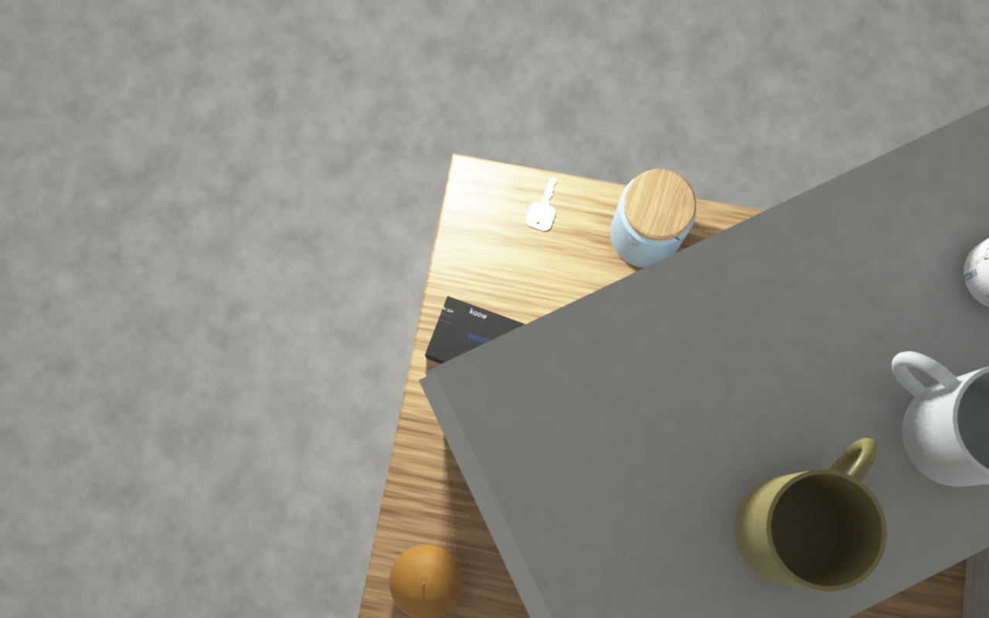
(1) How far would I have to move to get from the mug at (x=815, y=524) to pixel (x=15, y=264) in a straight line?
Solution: Best guess: 1.72 metres.
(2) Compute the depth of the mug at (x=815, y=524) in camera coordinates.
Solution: 0.86 metres or so.
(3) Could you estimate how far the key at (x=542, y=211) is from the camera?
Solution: About 1.33 metres from the camera.
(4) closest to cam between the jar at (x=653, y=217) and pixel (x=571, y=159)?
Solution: I'd say the jar at (x=653, y=217).
